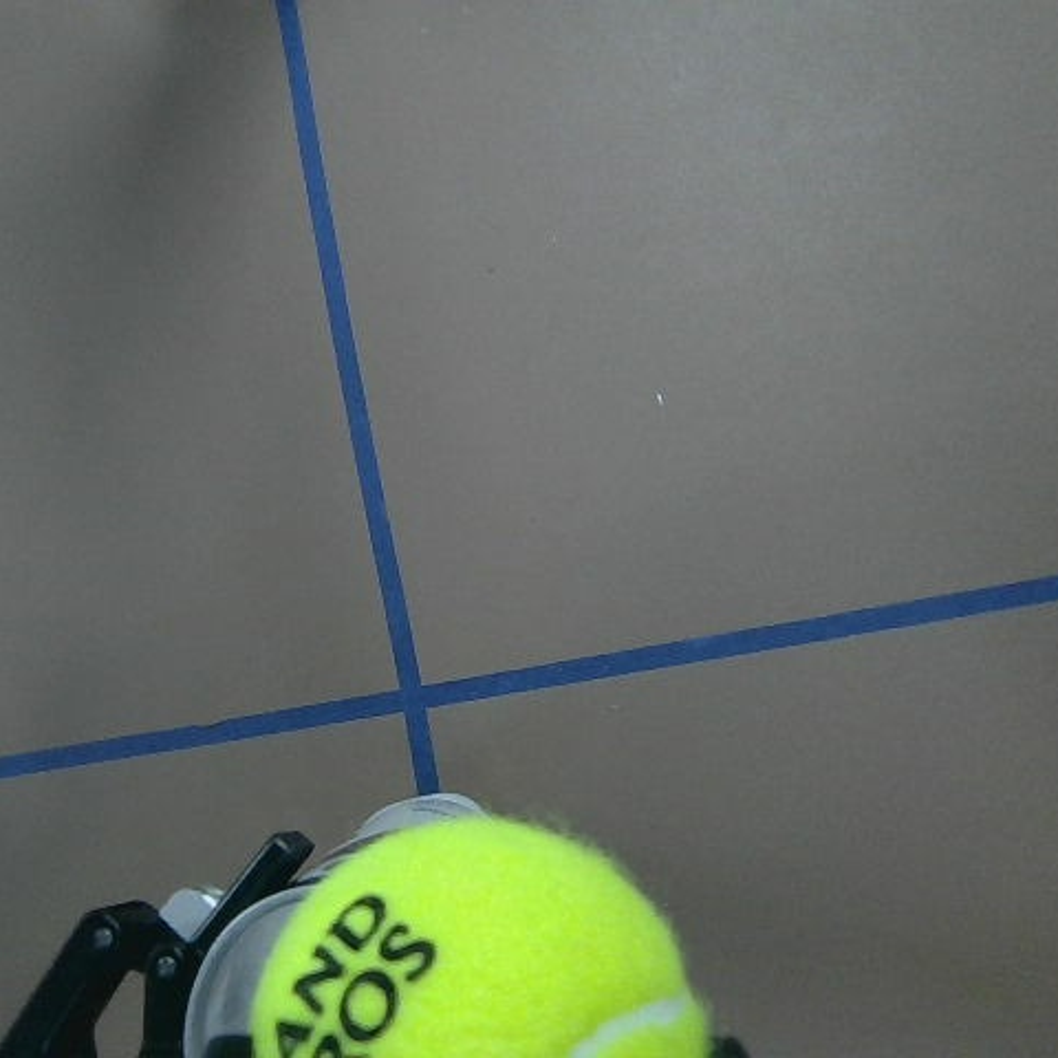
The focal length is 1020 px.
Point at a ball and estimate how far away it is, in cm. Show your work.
Pixel: (466, 937)
Edges: (278, 937), (673, 937)
Apparent span = 673 − 278 = 395 px
Physical span ≈ 5.8 cm
Distance from the camera = focal length × physical span / apparent span = 1020 × 5.8 / 395 = 15.0 cm
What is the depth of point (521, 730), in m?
0.44
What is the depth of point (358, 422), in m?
0.47
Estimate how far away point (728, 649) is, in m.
0.42
